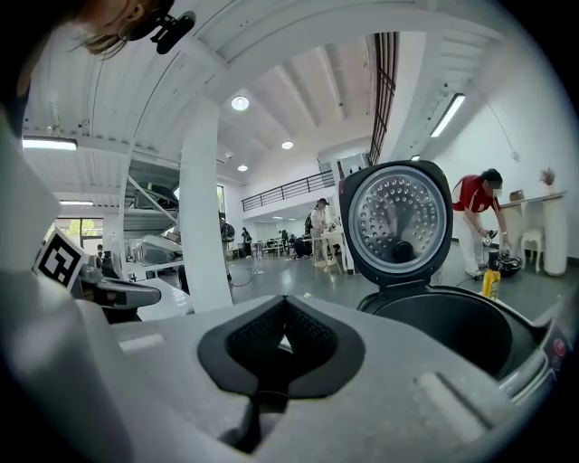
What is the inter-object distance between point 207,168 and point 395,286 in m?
1.326

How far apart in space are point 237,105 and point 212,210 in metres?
4.118

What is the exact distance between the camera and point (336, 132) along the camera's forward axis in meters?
4.928

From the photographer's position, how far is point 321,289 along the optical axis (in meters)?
1.893

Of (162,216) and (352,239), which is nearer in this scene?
(352,239)

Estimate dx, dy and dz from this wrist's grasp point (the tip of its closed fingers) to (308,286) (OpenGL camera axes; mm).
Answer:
(350, -900, -2002)

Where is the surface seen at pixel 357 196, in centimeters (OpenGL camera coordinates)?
(15.1, 6.6, -26.8)

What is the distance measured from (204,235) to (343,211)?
983 mm

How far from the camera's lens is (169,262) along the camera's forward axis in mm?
857

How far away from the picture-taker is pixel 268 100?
11.592 ft

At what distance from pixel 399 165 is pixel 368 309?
0.989ft

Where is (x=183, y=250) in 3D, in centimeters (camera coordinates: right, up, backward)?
(-79.1, -17.8, -89.1)

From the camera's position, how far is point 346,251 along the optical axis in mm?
2291

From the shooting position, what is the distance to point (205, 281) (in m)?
0.876

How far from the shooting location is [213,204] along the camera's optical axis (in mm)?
1003

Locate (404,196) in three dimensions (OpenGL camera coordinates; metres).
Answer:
(0.253, 0.067, -0.237)

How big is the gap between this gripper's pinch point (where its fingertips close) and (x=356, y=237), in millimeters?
238

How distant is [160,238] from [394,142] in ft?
13.147

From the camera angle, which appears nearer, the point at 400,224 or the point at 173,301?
the point at 400,224

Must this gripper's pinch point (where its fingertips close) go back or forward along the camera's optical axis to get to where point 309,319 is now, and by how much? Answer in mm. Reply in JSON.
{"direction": "back", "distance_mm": 29}

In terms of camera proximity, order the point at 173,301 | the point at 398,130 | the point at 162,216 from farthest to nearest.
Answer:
the point at 398,130, the point at 173,301, the point at 162,216

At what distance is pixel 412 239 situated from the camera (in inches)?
9.47

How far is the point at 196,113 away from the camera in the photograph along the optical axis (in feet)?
3.030

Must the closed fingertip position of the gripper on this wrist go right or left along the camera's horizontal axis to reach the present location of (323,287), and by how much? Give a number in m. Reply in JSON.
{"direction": "right", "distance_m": 0.566}

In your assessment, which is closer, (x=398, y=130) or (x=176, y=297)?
(x=176, y=297)

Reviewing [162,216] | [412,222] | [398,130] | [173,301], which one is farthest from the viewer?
[398,130]

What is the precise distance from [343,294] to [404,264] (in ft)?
5.410
